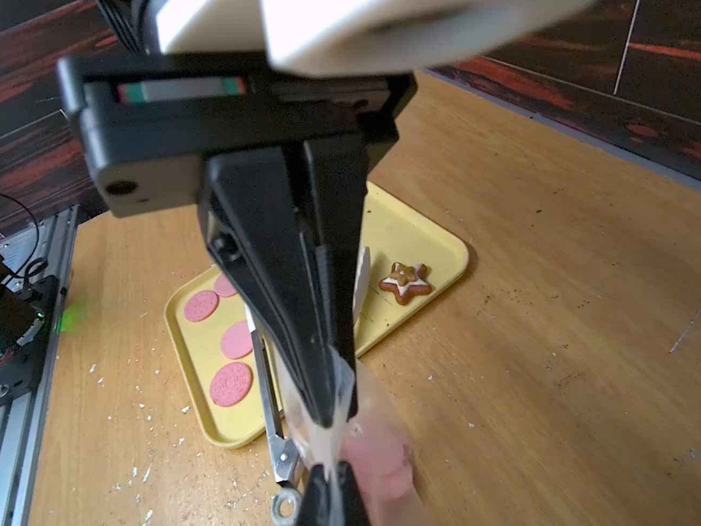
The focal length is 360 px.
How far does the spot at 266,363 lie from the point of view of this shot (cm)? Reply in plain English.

I'd estimate 33.4 centimeters.

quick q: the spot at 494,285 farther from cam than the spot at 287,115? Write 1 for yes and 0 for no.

1

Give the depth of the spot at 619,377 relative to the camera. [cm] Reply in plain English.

The depth is 28.4 centimeters.

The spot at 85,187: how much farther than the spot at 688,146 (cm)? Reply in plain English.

Looks like 25.9 centimeters.

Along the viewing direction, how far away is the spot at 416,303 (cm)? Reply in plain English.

The depth is 36.4 centimeters.

